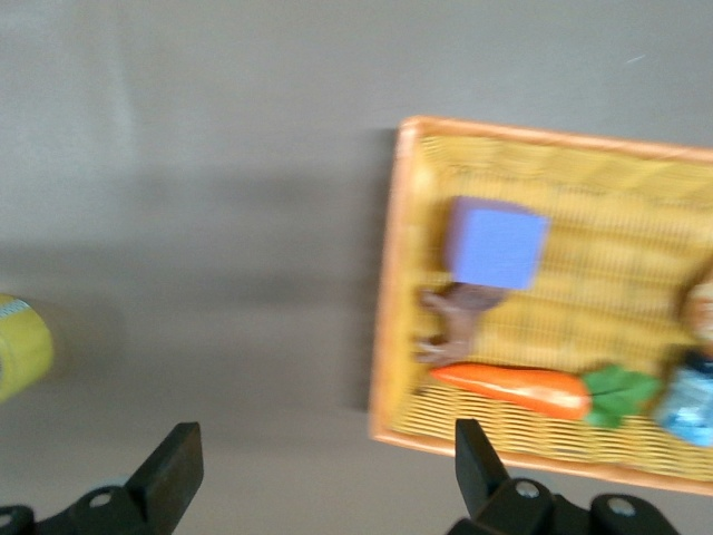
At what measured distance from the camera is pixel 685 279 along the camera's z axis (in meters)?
0.396

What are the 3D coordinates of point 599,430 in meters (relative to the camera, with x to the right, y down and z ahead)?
(0.233, 0.156, 0.413)

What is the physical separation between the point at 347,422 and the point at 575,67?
40.3 centimetres

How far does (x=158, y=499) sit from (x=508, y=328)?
36.5 centimetres

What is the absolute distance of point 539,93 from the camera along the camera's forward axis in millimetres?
375

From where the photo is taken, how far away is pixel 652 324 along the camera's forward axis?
408mm

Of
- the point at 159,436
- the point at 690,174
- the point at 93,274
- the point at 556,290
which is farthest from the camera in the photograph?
the point at 159,436

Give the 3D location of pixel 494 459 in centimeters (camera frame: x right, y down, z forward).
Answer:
(3.8, 5.3, 11.9)

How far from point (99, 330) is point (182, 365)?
3.77 inches

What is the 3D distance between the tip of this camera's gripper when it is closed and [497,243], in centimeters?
22.4

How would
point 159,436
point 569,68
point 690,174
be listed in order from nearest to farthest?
point 690,174, point 569,68, point 159,436

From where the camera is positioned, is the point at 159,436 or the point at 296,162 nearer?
the point at 296,162

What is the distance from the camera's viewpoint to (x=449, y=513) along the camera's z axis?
0.475m

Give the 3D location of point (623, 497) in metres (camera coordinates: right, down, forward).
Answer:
(0.060, 0.052, 0.097)

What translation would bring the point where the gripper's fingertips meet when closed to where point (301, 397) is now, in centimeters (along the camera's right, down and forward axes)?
(-5.0, 7.6, 29.3)

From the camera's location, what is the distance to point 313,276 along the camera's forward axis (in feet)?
1.398

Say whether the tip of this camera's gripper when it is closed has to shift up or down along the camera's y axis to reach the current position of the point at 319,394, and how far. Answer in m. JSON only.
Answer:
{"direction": "down", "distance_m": 0.072}

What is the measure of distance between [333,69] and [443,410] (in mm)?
333

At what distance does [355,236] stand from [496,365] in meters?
0.189

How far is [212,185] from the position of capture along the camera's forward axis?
415mm

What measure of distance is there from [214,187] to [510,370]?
33.6 cm

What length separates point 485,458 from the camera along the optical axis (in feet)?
0.394

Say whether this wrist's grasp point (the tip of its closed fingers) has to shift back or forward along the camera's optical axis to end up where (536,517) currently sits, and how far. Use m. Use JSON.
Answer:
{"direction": "back", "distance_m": 0.070}

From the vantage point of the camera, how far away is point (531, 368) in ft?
1.403

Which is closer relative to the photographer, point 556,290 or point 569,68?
point 569,68

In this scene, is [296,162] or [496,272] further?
[296,162]

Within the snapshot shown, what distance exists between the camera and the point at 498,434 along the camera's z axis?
401 mm
